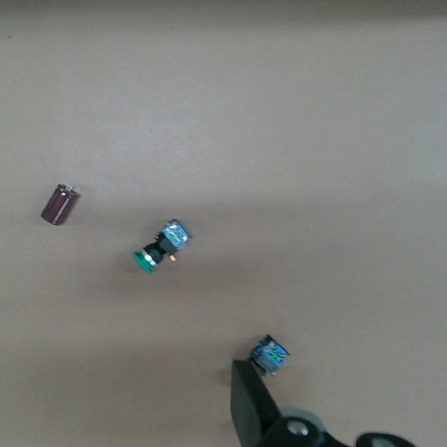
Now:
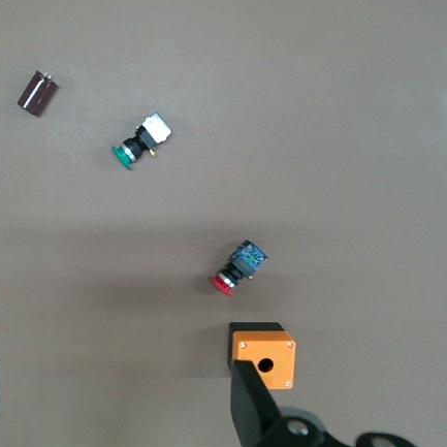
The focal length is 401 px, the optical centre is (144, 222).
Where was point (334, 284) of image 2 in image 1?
[358, 375]
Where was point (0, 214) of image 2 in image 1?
[26, 316]
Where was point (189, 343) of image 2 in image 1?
[214, 435]
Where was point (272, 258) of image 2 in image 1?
[293, 355]
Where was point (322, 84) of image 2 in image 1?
[337, 184]
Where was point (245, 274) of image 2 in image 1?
[268, 370]
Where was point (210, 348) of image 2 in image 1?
[235, 439]
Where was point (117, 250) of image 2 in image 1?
[140, 348]
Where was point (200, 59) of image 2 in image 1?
[216, 165]
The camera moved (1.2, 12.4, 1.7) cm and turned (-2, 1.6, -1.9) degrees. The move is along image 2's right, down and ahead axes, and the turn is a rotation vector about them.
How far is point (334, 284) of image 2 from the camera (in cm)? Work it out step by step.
Match in image 1: (358, 375)
Lens distortion: small
Corrected for the turn = (358, 375) rotated by (2, -1.6, 1.9) degrees = (336, 364)
Parallax in y = 364 - 284 = 80 px
Pixels from centre = 364 - 222 = 142 px
Depth = (focal length · move down - pixels from centre · move ahead) / parallax = (401 · 12.4 - 142 · 1.7) / 80 = (4972.4 - 241.4) / 80 = 4731 / 80 = 59.1 cm
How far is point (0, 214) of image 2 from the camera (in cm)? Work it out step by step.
Match in image 1: (26, 316)
Lens distortion: small
Corrected for the turn = (26, 316) rotated by (2, -1.6, 1.9) degrees = (12, 298)
Parallax in y = 298 - 214 = 84 px
Pixels from centre = 298 - 222 = 76 px
Depth = (focal length · move down - pixels from centre · move ahead) / parallax = (401 · 12.4 - 76 · 1.7) / 84 = (4972.4 - 129.2) / 84 = 4843.2 / 84 = 57.7 cm
